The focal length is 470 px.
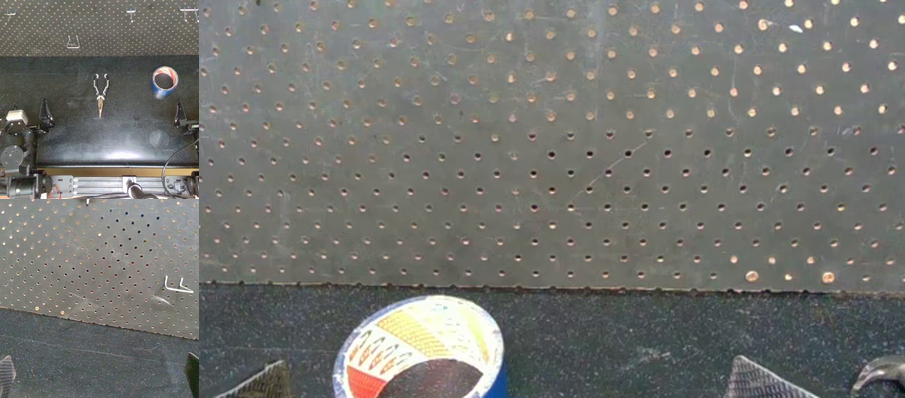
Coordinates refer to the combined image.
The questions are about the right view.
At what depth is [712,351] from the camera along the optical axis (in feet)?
0.97

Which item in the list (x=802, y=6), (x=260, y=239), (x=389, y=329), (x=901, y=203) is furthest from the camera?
(x=260, y=239)

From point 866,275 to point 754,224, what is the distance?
87mm

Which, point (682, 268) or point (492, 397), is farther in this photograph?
point (682, 268)

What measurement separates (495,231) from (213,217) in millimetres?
226

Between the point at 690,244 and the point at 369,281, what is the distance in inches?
9.59

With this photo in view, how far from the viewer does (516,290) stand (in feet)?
1.15

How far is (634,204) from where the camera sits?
1.074 ft

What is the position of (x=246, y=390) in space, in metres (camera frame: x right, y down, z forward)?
(-0.054, 0.034, 0.075)

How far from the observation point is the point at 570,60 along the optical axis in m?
0.30

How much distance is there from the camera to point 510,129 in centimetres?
31.5

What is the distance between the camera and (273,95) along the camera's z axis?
0.31 m

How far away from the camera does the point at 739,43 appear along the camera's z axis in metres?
0.30

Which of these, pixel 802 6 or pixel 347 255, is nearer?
pixel 802 6

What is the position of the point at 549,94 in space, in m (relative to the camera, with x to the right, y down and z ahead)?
(-0.002, -0.067, 0.307)

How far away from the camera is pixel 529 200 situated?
329 millimetres

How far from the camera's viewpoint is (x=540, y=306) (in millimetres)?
334

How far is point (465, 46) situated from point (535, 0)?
51 mm

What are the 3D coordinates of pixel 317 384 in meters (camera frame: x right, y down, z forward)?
(-0.146, 0.116, 0.272)

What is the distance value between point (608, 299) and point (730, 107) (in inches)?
5.98

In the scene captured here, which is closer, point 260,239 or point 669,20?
point 669,20

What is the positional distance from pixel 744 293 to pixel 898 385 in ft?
0.33

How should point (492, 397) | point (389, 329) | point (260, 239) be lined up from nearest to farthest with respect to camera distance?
point (492, 397) → point (389, 329) → point (260, 239)
